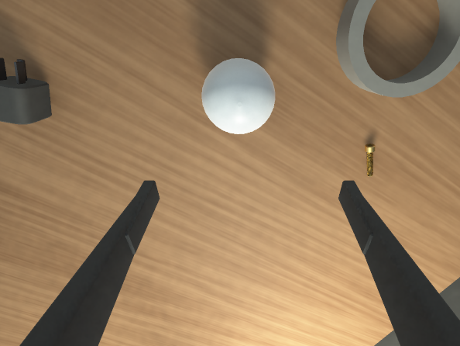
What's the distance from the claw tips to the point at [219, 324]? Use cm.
roughly 31.9cm

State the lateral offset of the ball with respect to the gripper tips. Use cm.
0.7cm to the left

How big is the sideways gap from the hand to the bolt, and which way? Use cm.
11.8cm to the right

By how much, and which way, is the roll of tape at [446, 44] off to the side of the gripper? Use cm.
15.9cm to the right

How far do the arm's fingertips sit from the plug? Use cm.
roughly 18.8cm

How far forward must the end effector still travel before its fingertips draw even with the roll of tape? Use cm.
roughly 13.2cm

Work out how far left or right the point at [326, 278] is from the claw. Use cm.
10.1cm to the right

